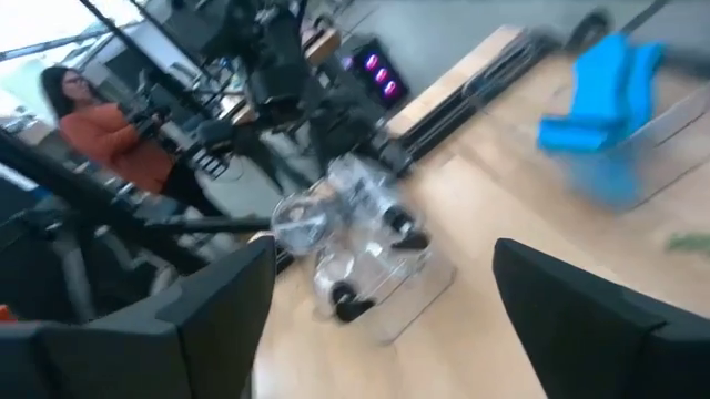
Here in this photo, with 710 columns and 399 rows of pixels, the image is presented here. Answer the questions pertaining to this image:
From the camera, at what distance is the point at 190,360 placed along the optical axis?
0.189ft

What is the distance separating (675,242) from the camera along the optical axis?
1.086ft

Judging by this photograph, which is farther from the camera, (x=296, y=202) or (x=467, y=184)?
(x=467, y=184)

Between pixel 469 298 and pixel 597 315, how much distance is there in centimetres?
38.1

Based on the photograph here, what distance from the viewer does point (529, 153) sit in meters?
0.514

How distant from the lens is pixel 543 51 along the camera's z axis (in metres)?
0.632

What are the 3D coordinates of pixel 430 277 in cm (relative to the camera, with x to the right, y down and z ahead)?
(10.4, 10.8, 47.9)

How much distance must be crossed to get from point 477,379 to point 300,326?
309mm

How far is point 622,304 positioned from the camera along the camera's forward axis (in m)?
0.066

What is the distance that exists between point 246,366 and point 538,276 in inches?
2.86

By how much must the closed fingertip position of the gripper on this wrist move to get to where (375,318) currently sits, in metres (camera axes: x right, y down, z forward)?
(0.019, 0.148, 0.382)

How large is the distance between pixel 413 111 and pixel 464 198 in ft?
1.119

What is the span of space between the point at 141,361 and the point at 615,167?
1.377ft

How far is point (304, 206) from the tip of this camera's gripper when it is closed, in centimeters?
32.3

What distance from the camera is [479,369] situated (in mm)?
365

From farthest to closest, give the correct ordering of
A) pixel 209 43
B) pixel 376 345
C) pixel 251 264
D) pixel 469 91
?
pixel 469 91
pixel 376 345
pixel 209 43
pixel 251 264

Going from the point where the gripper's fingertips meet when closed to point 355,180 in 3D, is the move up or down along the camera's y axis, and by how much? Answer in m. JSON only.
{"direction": "up", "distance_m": 0.040}

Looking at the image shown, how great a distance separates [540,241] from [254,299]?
41.1 centimetres

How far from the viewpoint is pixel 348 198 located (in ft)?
1.416

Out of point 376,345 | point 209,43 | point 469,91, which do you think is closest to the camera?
point 209,43

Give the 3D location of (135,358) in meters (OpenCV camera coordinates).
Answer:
(-0.028, 0.021, 0.045)

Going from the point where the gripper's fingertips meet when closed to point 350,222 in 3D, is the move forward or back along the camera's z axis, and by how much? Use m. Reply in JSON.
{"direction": "forward", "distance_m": 0.320}

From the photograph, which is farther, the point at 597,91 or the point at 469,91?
the point at 469,91

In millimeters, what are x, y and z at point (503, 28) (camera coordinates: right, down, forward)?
(337, -384, 800)

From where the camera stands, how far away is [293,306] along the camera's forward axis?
24.66 inches

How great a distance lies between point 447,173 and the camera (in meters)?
0.599

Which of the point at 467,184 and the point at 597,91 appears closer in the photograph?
the point at 597,91
